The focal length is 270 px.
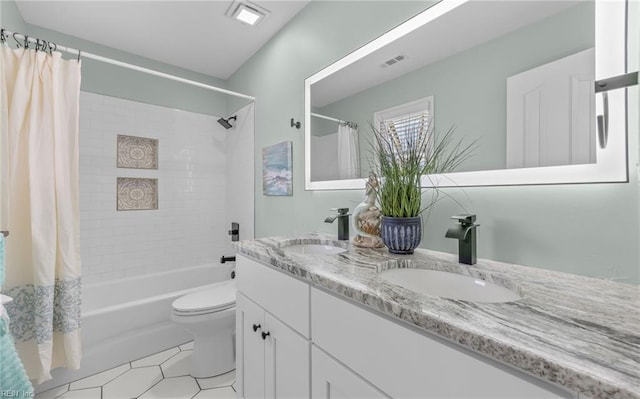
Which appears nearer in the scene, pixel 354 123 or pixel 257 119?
pixel 354 123

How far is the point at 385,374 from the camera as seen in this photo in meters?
0.61

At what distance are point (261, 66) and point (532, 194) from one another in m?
2.19

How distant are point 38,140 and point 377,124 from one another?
1875 mm

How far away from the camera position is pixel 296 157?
1879 mm

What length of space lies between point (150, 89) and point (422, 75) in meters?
2.54

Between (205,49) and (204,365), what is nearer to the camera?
(204,365)

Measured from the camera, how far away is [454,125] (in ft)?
3.36

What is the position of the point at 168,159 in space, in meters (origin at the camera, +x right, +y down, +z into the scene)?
(-1.51, -0.40, 2.66)

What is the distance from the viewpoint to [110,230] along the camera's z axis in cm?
235

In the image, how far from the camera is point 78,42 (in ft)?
7.22

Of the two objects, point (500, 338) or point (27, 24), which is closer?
point (500, 338)

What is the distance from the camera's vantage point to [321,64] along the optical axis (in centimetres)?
166

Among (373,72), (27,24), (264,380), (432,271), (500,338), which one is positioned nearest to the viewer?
(500,338)

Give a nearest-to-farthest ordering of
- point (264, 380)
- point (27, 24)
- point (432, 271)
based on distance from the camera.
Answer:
point (432, 271) < point (264, 380) < point (27, 24)

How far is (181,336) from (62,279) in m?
0.89

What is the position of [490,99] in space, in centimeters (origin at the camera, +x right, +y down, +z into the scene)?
(59, -35, 93)

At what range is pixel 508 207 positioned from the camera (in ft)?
2.97

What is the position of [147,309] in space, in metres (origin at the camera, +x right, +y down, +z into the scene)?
(-1.21, 0.77, 1.88)

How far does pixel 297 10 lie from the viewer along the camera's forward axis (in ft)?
6.08

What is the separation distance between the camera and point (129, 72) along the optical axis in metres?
2.42

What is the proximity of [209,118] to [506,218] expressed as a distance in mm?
2872

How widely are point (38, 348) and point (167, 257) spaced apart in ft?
4.02
